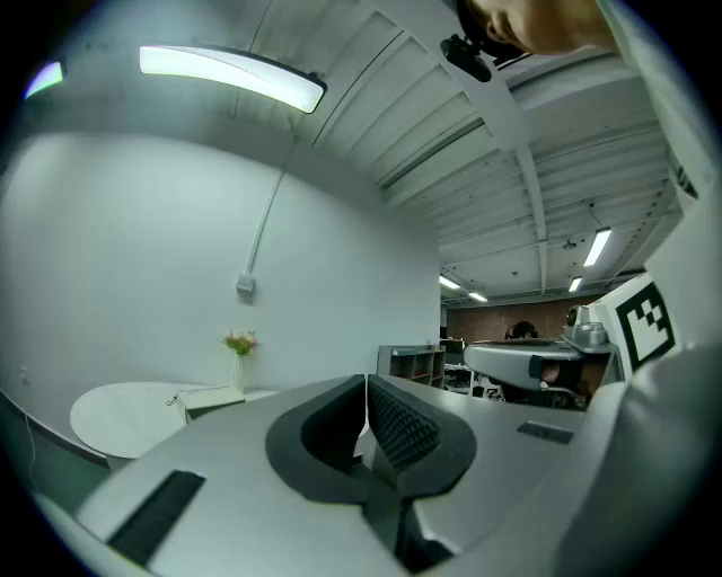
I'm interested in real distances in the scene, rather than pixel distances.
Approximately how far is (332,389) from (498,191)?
85.84 inches

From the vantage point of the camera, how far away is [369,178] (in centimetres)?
150.1

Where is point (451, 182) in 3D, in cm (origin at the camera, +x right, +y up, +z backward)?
(87.6, 106.4, -140.5)

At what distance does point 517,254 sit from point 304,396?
3.641 metres

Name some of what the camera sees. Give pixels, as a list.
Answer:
- table (123, 411)

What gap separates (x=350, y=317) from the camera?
3.931ft

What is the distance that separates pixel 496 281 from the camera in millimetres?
3672

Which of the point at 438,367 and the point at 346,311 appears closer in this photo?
the point at 346,311

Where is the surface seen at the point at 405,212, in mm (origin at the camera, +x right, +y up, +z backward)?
(479, 869, -1785)

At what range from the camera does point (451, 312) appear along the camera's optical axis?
206.58 inches

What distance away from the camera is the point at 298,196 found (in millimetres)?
1067

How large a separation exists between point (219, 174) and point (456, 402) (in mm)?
1399

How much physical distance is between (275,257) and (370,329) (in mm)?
839

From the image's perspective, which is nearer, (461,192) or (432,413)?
(432,413)

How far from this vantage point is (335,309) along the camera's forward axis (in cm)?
114.0

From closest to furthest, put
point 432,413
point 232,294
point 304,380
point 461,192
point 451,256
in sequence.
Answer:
point 432,413 < point 232,294 < point 304,380 < point 461,192 < point 451,256

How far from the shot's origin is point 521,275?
3.128 metres

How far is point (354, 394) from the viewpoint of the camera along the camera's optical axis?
0.309 feet
